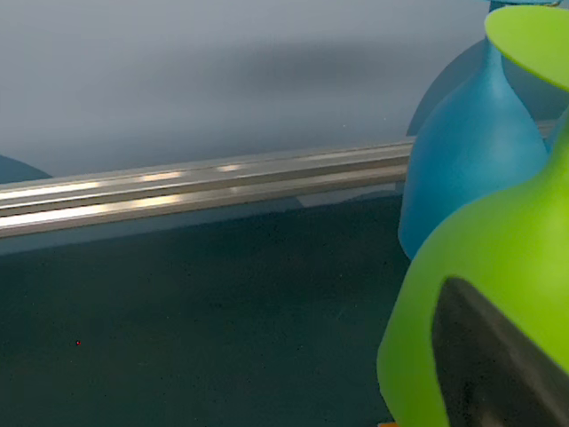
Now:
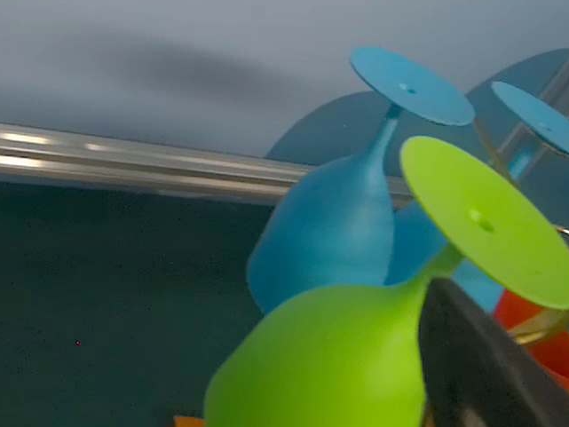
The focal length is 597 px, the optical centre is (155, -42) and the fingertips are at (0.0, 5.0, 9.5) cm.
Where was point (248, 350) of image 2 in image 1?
[405, 299]
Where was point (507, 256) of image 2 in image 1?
out of view
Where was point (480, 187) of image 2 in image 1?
out of view
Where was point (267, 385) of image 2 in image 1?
[429, 320]
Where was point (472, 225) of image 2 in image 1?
out of view
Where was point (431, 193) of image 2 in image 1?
[533, 54]
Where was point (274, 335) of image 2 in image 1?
[425, 271]
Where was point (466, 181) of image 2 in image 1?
out of view
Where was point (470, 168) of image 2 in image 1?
out of view
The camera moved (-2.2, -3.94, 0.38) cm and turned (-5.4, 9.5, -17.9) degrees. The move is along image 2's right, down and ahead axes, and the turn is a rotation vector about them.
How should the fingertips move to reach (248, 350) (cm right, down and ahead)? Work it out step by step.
Match in image 1: (405, 299)
Lens distortion: small, but non-square pixels can throw off triangulation
Depth by eye ≈ 27.9 cm
Right of the camera ≈ 4.4 cm
Down from the camera ≈ 17.0 cm
Offset = (right, down, depth) − fingertips = (4.4, 17.0, 27.9) − (0.0, 5.0, 9.5) = (4.4, 12.0, 18.4) cm
Would the fingertips close on that exact spot? no
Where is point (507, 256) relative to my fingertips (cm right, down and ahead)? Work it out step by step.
Match in image 1: out of view, so can't triangulate
Depth by eye ≈ 20.9 cm
Right of the camera ≈ 12.3 cm
Down from the camera ≈ 9.7 cm
Offset = (right, down, depth) − fingertips = (12.3, 9.7, 20.9) − (0.0, 5.0, 9.5) = (12.3, 4.7, 11.4) cm
Would the fingertips close on that exact spot? no
